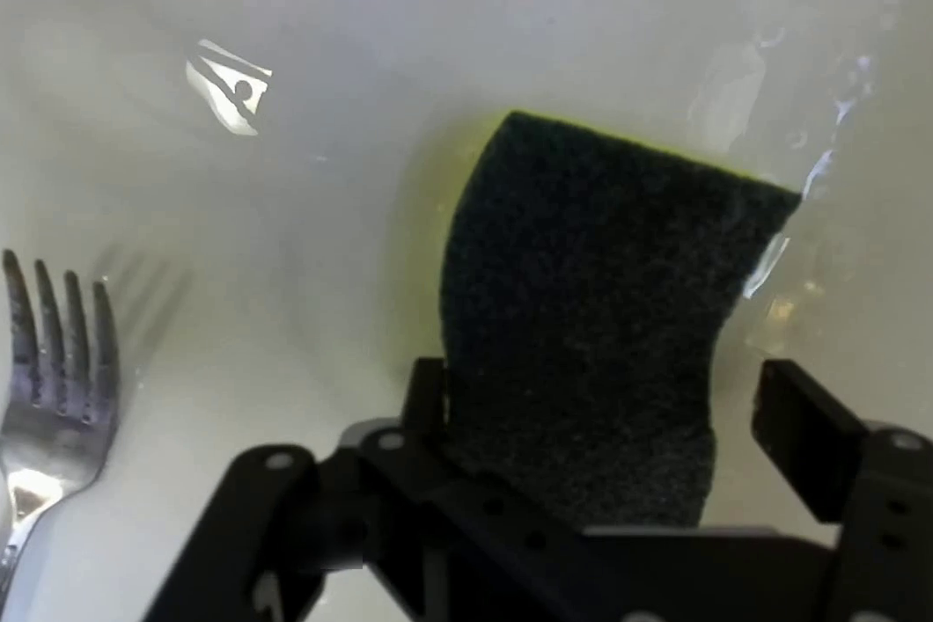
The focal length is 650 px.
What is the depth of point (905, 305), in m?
0.17
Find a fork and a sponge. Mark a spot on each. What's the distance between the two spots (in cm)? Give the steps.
Fork: at (58, 420), depth ~ 16.8 cm
Sponge: at (610, 236), depth ~ 16.2 cm
Gap across the image ~ 15.0 cm
Depth gap = 16.8 - 16.2 = 0.6 cm
Total distance = sqrt(gap across the image**2 + depth gap**2) = sqrt(15.0**2 + 0.6**2) = 15.0 cm
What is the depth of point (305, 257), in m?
0.16
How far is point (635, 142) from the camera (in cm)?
15.6
